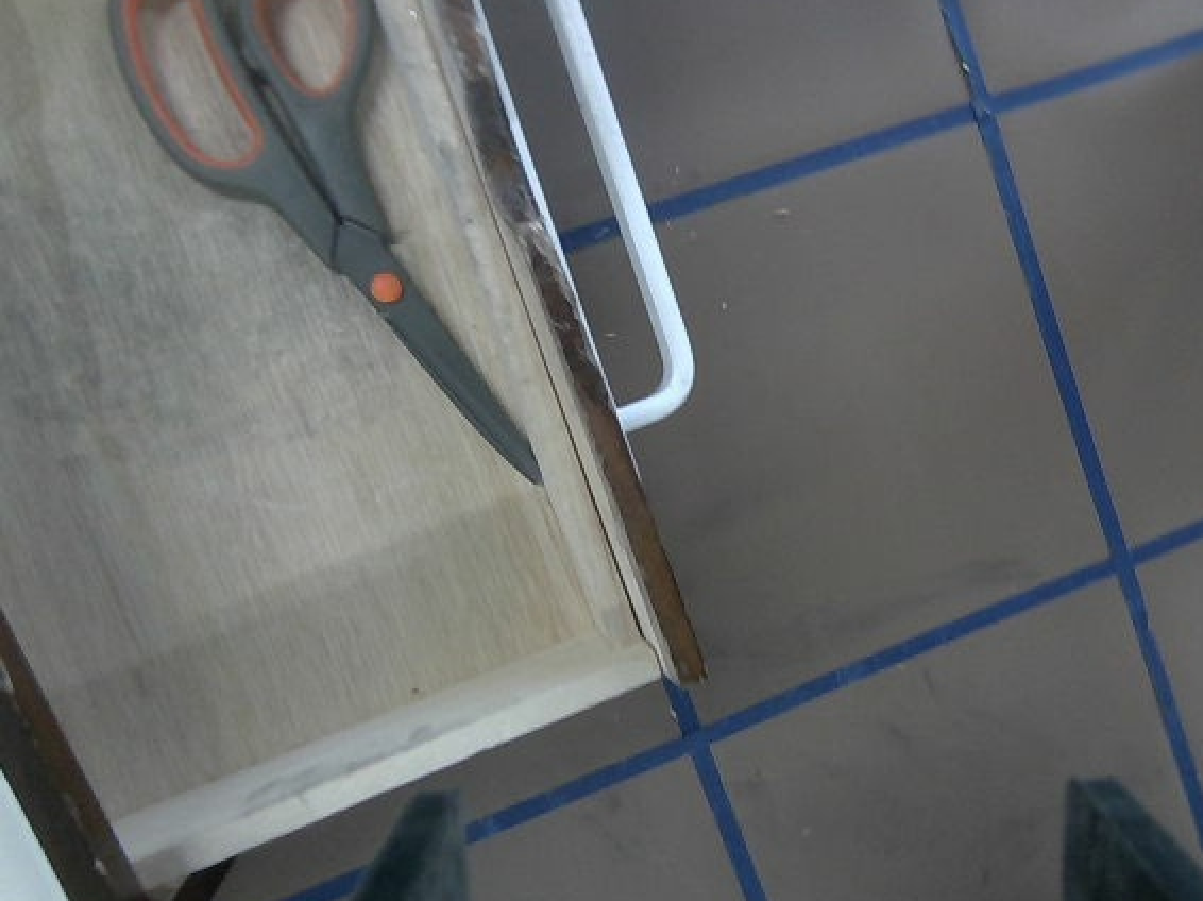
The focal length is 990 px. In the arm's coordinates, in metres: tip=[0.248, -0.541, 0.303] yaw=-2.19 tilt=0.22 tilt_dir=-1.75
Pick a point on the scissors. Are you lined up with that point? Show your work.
Scissors: pixel (300, 164)
Spot straight below the gripper: (638, 640)
Error right in the picture ≈ -0.098 m
Error up in the picture ≈ 0.150 m
Picture right, in the arm's axes = (cos(yaw), sin(yaw)) = (cos(-2.19), sin(-2.19)) = (-0.580, -0.814)
Picture up, in the arm's axes = (-sin(yaw), cos(yaw)) = (0.814, -0.580)
Move = error right × picture right + error up × picture up = -0.098 × (-0.580, -0.814) + 0.150 × (0.814, -0.580) = (0.179, -0.007) m
New position = tip + move = (0.248, -0.541) + (0.179, -0.007) = (0.427, -0.548) m
Length of the move = √(0.179² + (-0.007)²) = 0.179 m
Lined up (within 0.02 m)? 0.179 ≥ 0.02, so no
